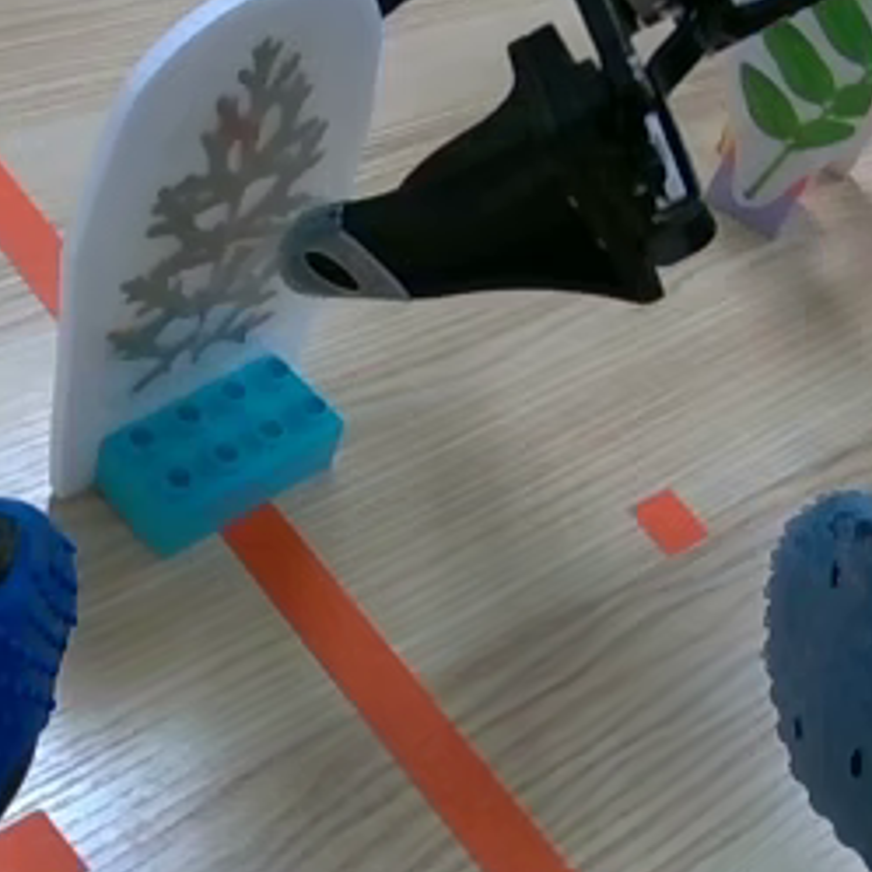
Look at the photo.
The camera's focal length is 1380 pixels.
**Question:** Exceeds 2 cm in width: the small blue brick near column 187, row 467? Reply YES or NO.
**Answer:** YES.

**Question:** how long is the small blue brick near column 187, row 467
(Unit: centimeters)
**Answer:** 6.7 cm.

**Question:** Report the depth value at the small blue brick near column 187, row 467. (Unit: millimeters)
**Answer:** 373 mm.

